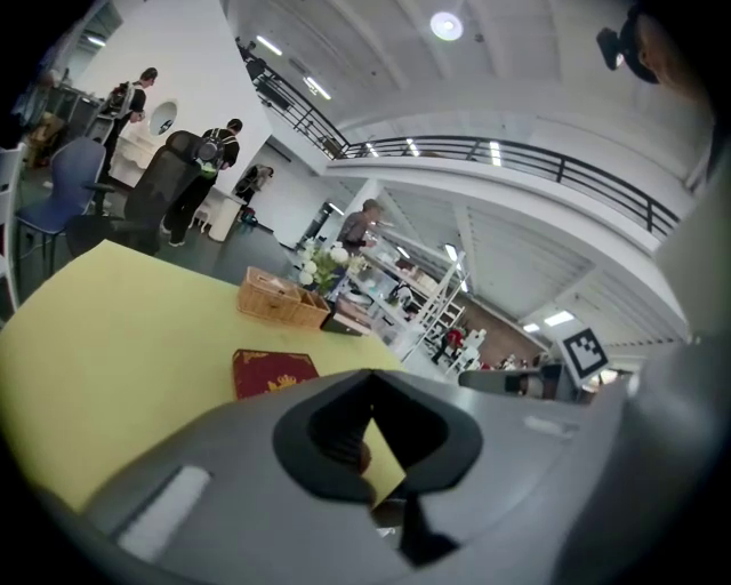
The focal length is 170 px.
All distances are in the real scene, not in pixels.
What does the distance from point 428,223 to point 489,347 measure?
191.06 inches

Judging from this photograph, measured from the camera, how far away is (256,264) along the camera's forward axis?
2.52 metres

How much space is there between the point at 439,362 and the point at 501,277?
3127 millimetres

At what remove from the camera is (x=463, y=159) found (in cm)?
210.8

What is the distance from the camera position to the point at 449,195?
198.2cm

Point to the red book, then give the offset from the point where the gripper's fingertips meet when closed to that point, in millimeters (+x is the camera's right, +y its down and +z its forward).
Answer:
(272,371), offset (-191, 115, 175)

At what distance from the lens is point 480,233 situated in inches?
109.31

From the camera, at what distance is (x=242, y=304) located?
0.43m

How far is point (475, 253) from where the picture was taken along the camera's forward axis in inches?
139.35

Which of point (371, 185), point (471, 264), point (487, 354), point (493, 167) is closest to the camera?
point (493, 167)

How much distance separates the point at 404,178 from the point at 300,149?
3112 mm

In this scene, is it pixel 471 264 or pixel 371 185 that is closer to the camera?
pixel 371 185

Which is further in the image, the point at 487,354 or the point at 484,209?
the point at 487,354

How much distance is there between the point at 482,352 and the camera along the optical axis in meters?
5.24

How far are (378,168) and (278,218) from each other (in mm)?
3575

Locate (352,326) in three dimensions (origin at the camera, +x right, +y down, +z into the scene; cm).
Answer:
(-5.9, 16.0, 64.7)

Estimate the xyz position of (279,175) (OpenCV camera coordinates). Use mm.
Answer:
(-2540, -3143, 4134)

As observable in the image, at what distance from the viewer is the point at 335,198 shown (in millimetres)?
5541
